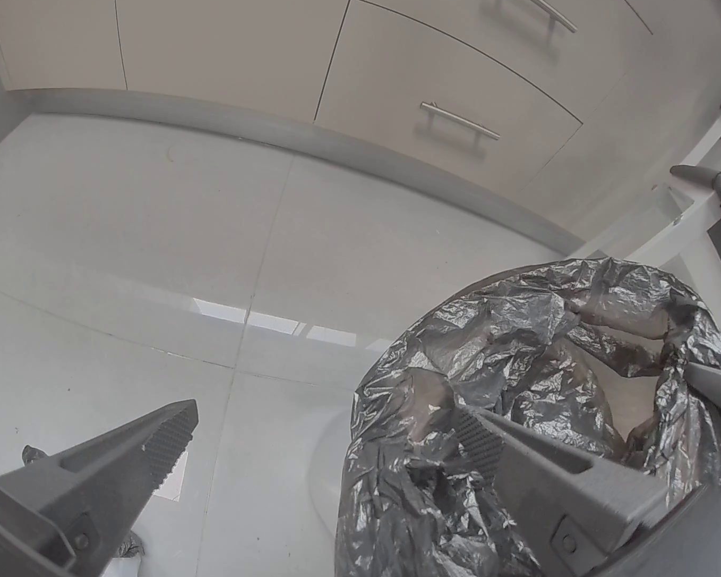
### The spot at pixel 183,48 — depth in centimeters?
29 centimetres

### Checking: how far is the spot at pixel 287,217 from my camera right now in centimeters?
46 centimetres

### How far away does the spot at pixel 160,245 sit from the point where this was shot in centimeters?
35 centimetres

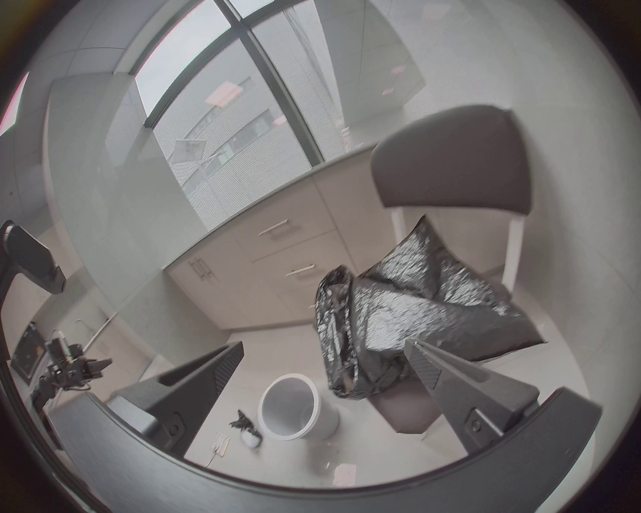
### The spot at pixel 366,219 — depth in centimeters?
62 centimetres

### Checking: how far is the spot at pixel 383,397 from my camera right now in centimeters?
22 centimetres

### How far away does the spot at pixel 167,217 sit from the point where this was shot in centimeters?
107 centimetres

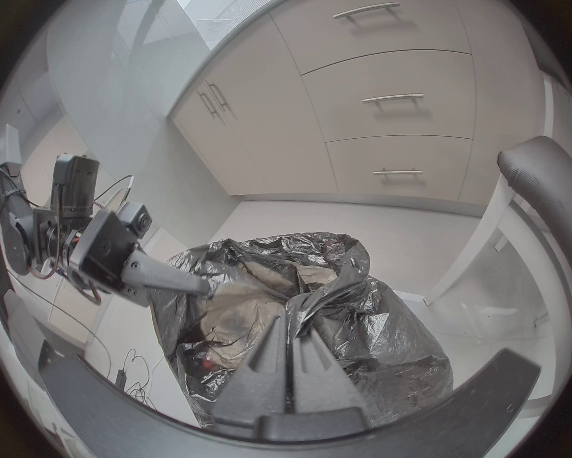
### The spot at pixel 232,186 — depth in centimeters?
97 centimetres

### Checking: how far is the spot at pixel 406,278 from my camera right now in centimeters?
41 centimetres

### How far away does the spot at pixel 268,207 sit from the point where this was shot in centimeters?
98 centimetres

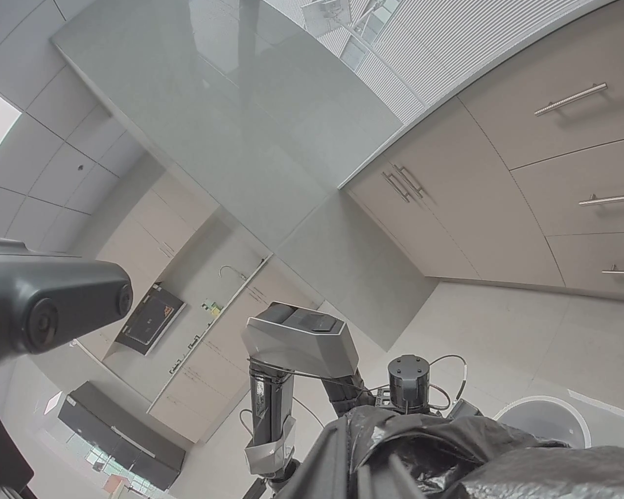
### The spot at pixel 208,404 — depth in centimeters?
240 centimetres

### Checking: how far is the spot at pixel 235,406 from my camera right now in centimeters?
245 centimetres

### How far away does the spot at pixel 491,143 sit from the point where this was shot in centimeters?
49 centimetres

